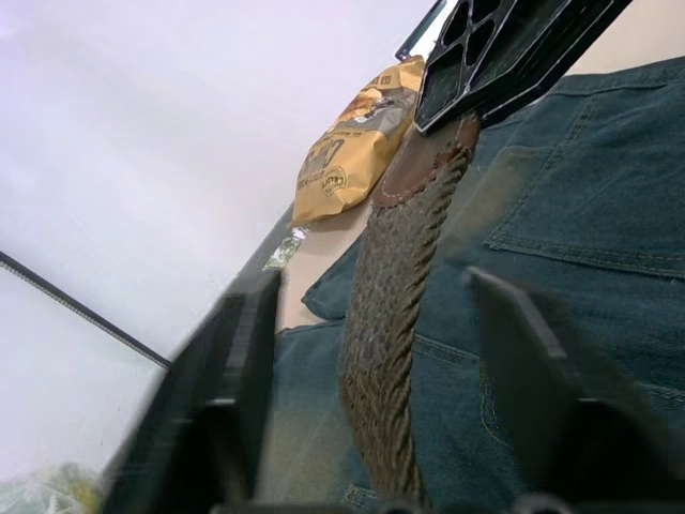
camera range to the shorts near (x=598, y=214): 9.4 inches
the spot at pixel (x=28, y=286) distance from lens: 23.1 inches
the spot at pixel (x=502, y=185) z distance from camera: 12.8 inches
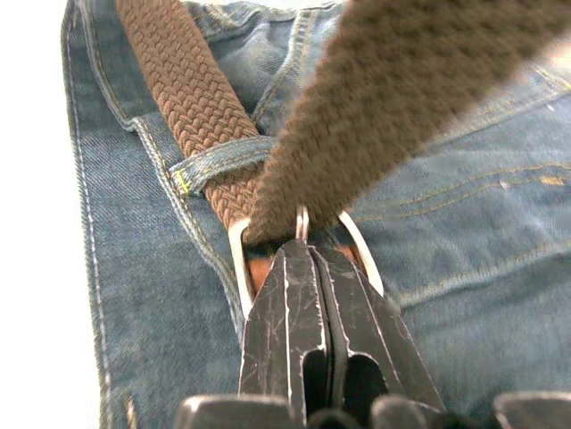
camera range to the silver buckle near (x=239, y=259): 4.0 inches
the braided belt near (x=183, y=85) distance from lens: 5.7 inches
the spot at pixel (x=185, y=360) z distance from camera: 3.6 inches
